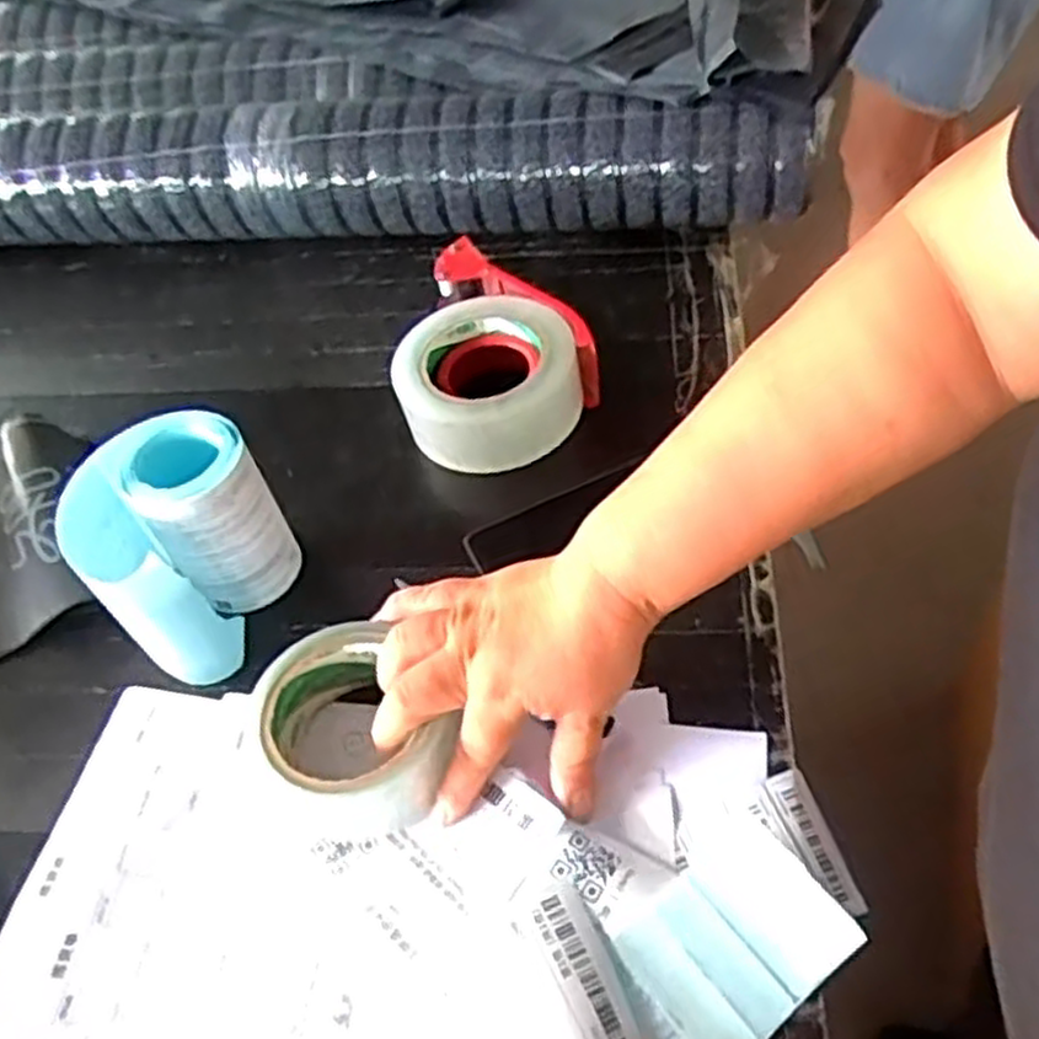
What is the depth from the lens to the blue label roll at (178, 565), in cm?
51.1
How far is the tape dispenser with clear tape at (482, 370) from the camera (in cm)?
61.9
